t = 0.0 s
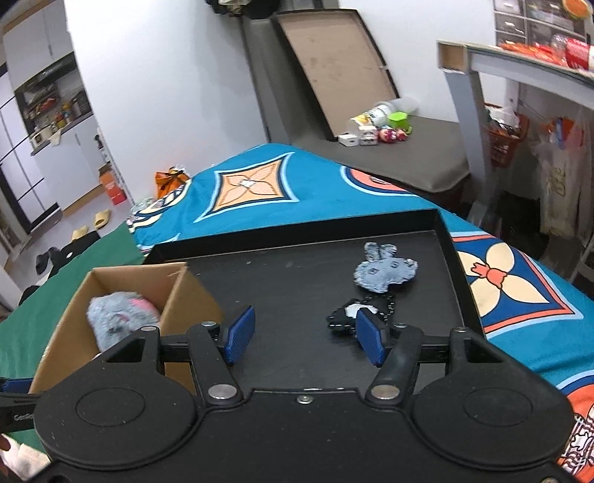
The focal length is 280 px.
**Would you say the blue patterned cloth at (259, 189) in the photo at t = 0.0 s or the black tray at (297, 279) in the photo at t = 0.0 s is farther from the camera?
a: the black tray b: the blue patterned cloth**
b

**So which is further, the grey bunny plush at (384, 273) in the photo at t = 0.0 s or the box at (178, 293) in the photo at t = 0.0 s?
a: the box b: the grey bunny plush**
b

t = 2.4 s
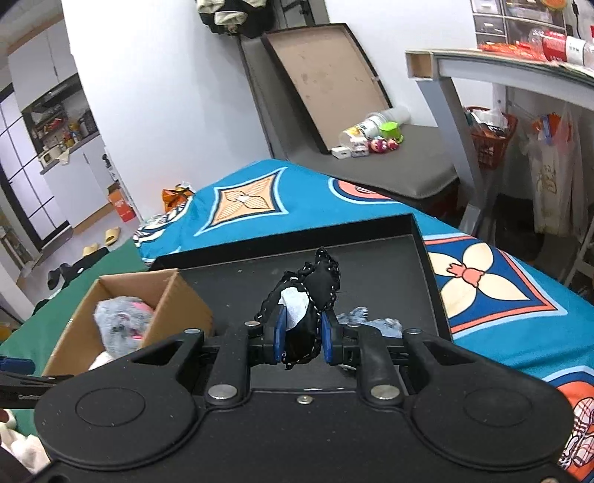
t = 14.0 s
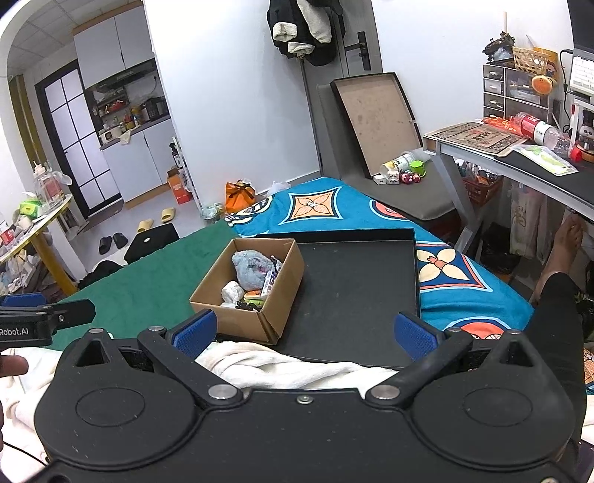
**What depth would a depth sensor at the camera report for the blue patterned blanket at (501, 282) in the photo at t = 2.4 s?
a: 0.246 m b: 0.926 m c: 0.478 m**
a

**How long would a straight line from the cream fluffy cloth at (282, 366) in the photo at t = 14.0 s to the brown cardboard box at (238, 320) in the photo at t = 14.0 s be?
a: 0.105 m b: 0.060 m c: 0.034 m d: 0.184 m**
a

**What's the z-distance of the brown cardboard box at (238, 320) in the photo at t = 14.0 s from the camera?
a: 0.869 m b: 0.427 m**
b

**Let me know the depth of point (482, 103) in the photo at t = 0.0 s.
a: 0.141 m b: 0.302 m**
b

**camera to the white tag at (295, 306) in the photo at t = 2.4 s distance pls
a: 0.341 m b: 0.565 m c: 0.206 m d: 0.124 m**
d

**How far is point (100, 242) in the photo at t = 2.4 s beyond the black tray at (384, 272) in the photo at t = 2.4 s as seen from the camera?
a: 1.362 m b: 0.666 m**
a

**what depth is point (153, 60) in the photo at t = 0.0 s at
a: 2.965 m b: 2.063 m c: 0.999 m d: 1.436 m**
c

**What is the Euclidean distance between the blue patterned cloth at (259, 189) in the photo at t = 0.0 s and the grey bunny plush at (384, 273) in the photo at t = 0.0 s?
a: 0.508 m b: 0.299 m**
b

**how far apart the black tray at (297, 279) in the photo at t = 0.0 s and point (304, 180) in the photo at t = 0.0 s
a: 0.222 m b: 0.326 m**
a

